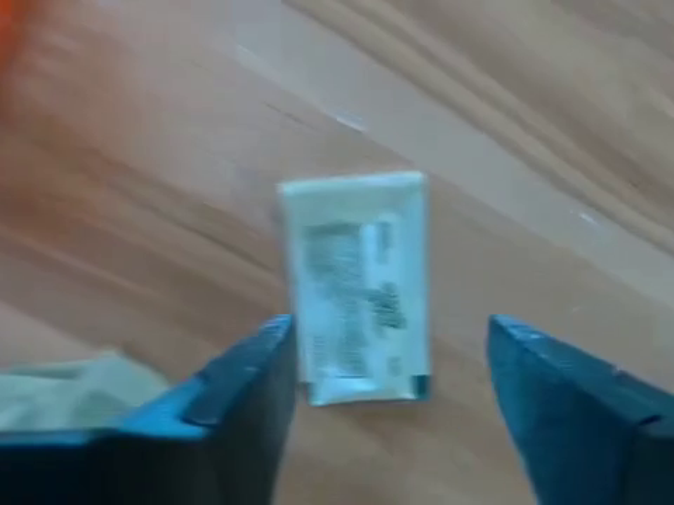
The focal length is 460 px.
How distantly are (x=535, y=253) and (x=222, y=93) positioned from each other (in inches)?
3.51

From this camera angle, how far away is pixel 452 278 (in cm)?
12.0

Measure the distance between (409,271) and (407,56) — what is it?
5.3cm

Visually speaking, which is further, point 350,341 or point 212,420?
point 350,341

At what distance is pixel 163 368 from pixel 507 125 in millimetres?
114

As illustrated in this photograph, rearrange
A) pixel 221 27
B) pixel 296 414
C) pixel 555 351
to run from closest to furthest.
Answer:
pixel 555 351
pixel 221 27
pixel 296 414

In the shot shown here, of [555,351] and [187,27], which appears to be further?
[187,27]

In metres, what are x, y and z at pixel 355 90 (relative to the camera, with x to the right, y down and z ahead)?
(0.005, -0.040, 0.111)

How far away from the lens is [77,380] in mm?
133

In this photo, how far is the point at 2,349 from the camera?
0.134m

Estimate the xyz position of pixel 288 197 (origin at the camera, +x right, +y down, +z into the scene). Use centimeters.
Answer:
(-1.2, -1.4, 11.8)

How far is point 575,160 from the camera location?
111 millimetres

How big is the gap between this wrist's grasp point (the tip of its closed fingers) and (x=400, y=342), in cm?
1.7

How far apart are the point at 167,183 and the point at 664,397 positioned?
11.4 centimetres

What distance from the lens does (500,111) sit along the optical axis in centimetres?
11.0

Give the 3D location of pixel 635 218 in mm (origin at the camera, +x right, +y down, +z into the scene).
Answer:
(76, -9, 113)

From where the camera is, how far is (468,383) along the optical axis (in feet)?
0.415

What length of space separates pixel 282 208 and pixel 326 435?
67 mm

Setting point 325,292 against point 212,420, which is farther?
point 325,292

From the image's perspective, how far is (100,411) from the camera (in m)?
0.135

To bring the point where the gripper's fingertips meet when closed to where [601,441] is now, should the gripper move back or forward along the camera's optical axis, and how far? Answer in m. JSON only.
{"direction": "back", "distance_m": 0.045}

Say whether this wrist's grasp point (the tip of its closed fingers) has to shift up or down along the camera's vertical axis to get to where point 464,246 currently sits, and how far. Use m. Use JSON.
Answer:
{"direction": "up", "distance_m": 0.021}

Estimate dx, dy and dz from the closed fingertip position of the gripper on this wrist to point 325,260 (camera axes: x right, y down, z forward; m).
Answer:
(-0.018, -0.017, 0.012)

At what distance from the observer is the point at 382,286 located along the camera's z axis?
0.399ft

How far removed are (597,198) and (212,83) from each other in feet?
0.330

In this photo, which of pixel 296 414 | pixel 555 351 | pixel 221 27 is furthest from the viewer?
pixel 296 414

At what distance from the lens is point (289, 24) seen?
109 millimetres
